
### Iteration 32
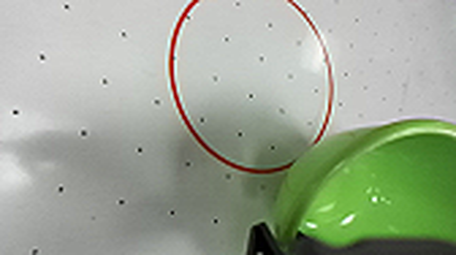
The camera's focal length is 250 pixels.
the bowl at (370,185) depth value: 16 cm

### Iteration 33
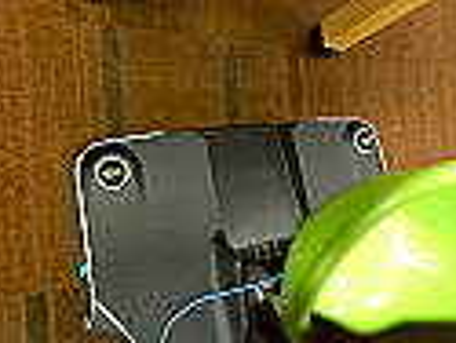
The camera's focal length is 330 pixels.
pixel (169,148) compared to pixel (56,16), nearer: Pixel (169,148)

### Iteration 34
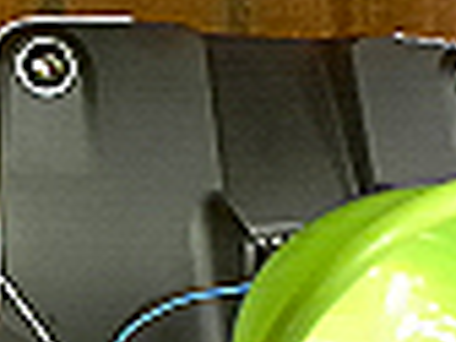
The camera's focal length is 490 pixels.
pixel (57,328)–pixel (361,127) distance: 41 cm
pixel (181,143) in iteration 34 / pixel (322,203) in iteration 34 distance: 19 cm

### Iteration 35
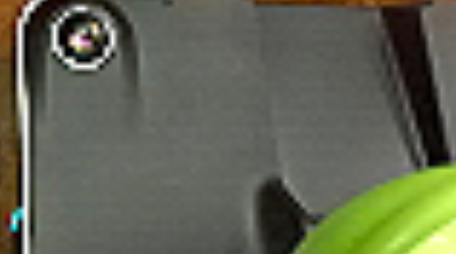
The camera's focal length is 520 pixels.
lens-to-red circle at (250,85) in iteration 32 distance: 16 cm
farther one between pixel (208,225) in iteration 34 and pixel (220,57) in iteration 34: Pixel (220,57) in iteration 34
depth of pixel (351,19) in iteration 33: 91 cm
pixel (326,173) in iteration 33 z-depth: 70 cm
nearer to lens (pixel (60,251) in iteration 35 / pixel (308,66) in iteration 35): Pixel (60,251) in iteration 35
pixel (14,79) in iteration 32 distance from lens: 10 cm
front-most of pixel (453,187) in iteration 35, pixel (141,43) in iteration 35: Pixel (453,187) in iteration 35
